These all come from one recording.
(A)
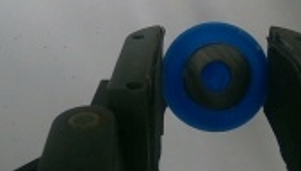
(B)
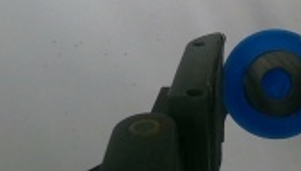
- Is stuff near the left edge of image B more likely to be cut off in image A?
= yes
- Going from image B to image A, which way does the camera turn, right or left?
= right
